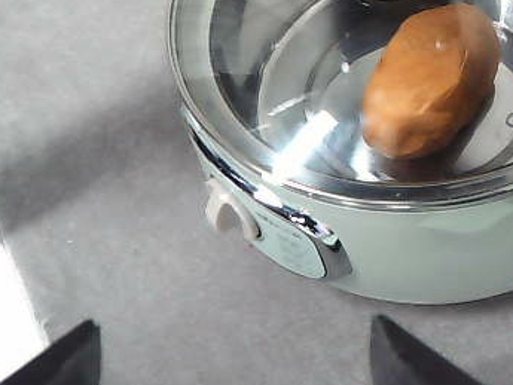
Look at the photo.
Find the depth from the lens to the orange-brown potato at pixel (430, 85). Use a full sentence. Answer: The distance from the camera to the orange-brown potato at pixel (430, 85) is 0.331 m.
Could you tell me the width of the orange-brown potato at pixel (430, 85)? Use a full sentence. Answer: The orange-brown potato at pixel (430, 85) is roughly 0.058 m across.
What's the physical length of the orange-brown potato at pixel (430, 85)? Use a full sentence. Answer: The object referred to as the orange-brown potato at pixel (430, 85) is roughly 0.089 m long.
